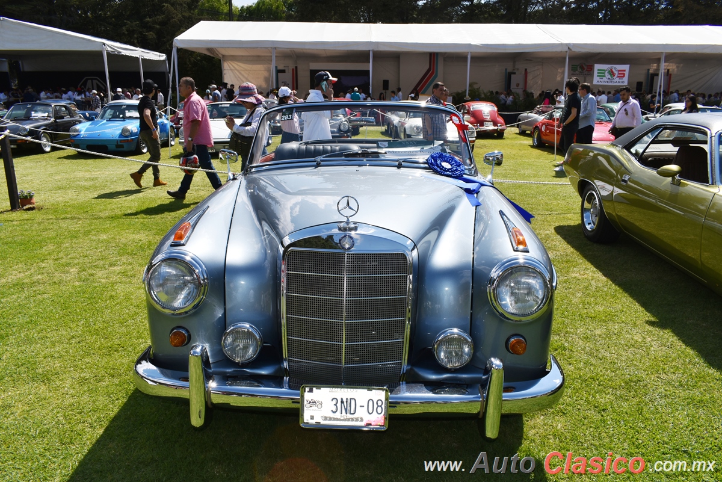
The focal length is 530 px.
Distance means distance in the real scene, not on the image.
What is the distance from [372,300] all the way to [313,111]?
223cm

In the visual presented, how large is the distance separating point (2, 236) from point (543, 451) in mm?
6815

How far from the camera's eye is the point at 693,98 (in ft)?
39.3

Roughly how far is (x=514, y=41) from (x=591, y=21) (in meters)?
25.2

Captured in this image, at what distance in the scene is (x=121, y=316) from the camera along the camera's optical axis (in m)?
4.36

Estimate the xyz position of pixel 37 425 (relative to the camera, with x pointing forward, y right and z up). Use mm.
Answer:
(2977, -1803, -1028)

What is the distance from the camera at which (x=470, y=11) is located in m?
42.3

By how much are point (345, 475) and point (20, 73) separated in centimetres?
4121

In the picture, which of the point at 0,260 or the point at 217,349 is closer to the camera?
the point at 217,349

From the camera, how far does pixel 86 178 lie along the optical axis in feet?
36.7

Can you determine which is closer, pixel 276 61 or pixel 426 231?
pixel 426 231

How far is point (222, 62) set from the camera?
86.6 feet

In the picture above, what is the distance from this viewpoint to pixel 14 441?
9.33 feet

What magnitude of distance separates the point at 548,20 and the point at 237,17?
4386cm

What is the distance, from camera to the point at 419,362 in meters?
2.61

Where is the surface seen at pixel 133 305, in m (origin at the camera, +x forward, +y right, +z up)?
(4.59, -1.95, -0.55)

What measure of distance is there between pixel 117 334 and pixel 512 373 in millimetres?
2974

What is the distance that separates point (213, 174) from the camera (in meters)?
8.15

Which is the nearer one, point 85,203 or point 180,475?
point 180,475

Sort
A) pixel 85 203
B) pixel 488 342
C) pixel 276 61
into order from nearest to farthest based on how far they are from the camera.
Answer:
1. pixel 488 342
2. pixel 85 203
3. pixel 276 61

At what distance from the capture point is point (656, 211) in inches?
192

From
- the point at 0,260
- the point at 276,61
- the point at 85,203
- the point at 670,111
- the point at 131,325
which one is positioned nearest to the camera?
the point at 131,325

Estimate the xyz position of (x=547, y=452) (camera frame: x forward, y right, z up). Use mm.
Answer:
(2814, 983, -1111)
